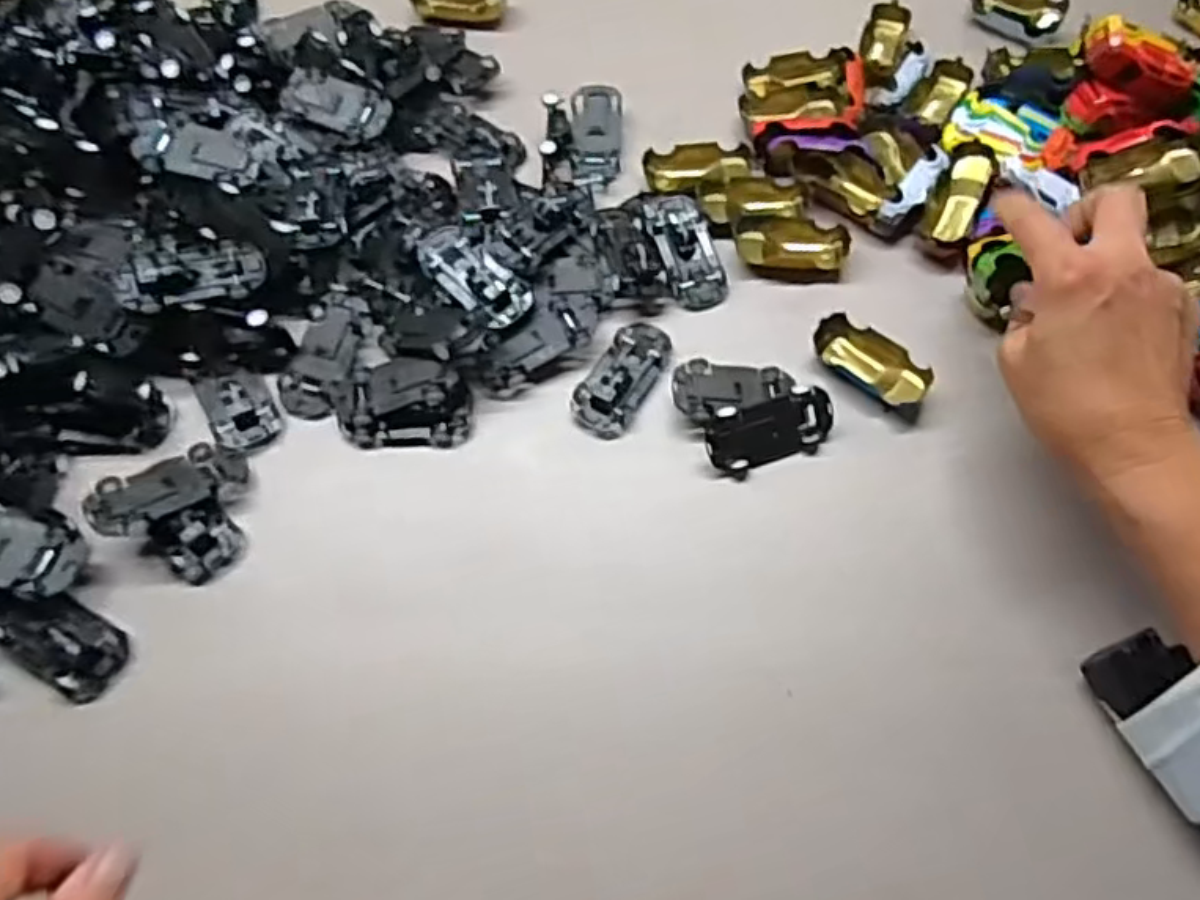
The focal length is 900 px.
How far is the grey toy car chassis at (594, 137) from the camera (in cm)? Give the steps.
Edge pixels: (597, 85), (597, 188)
True span ≈ 6.2 cm
Span in pixels = 188 - 85 = 103 px
Distance from the camera = focal length * true span / span in pixels = 900 * 6.2 / 103 = 54.2 cm
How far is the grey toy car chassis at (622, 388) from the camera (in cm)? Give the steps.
Edge pixels: (653, 324), (587, 433)
True span ≈ 6.5 cm
Span in pixels = sqrt((653 - 587)^2 + (433 - 324)^2) = 127 px
Distance from the camera = focal length * true span / span in pixels = 900 * 6.5 / 127 = 46.1 cm
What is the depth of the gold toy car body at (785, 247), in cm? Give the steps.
Edge pixels: (735, 244), (850, 251)
True span ≈ 6.5 cm
Span in pixels = sqrt((850 - 735)^2 + (251 - 244)^2) = 115 px
Distance from the camera = focal length * true span / span in pixels = 900 * 6.5 / 115 = 50.9 cm
